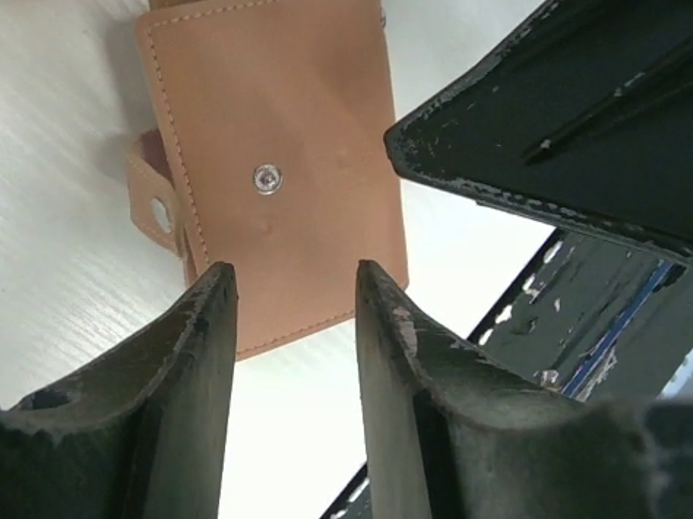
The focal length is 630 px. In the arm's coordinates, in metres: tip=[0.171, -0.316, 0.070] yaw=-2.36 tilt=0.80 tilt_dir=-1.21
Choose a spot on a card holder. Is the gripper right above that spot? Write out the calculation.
Card holder: at (263, 186)
Where the gripper would land: (243, 238)
Offset right in the image ≈ 0.006 m
Offset up in the image ≈ 0.015 m
Image right, in the arm's axes = (cos(yaw), sin(yaw)) = (cos(-2.36), sin(-2.36)) = (-0.710, -0.704)
Image up, in the arm's axes = (-sin(yaw), cos(yaw)) = (0.704, -0.710)
Move = offset right · image right + offset up · image up = 0.006 · (-0.710, -0.704) + 0.015 · (0.704, -0.710) = (0.006, -0.015) m
Goal = tip + move = (0.171, -0.316) + (0.006, -0.015) = (0.177, -0.331) m
Distance to move = √(0.006² + (-0.015)²) = 0.016 m
Lined up (within 0.02 m)? 0.016 < 0.02, so yes
